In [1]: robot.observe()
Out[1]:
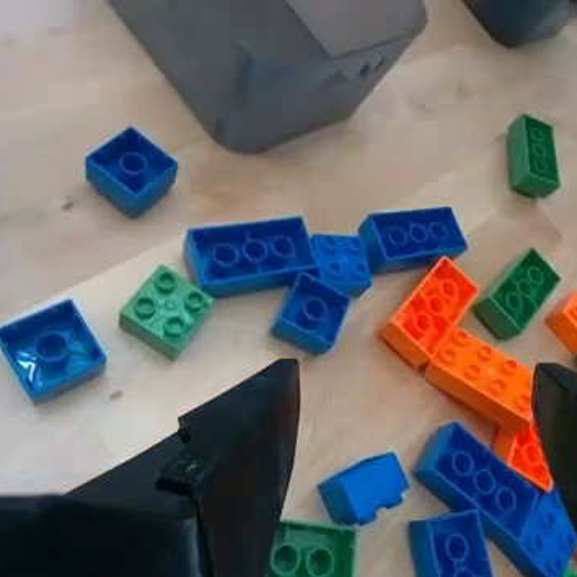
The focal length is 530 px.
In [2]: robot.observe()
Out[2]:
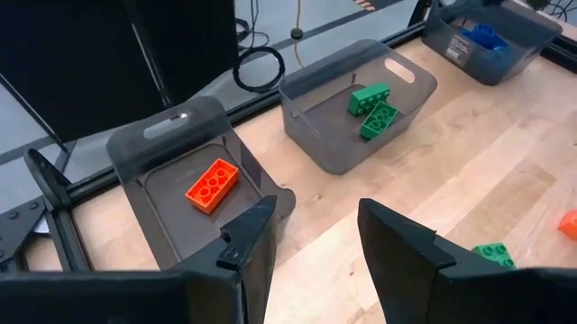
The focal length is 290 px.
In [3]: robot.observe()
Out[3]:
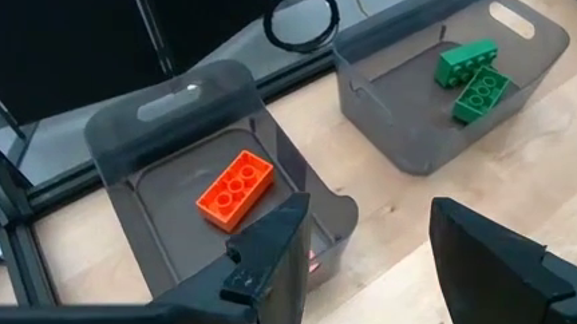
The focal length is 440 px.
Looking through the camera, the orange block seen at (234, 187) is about 36.9 cm away.
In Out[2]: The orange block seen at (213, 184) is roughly 3.8 cm across.
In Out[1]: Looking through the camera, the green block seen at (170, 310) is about 25.3 cm away.
